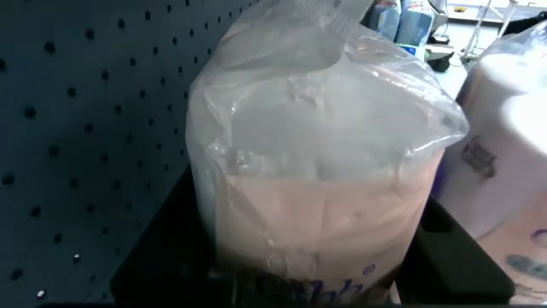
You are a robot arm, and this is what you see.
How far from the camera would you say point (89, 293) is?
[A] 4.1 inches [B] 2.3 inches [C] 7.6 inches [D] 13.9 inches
[C]
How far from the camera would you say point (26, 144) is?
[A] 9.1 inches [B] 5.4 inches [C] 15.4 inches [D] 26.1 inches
[B]
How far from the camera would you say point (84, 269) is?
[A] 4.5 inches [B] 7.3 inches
[B]
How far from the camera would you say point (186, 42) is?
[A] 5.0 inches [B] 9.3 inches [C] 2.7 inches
[B]
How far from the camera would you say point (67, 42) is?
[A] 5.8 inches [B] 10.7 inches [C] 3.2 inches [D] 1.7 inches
[A]
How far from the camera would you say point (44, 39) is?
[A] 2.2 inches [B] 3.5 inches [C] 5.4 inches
[C]
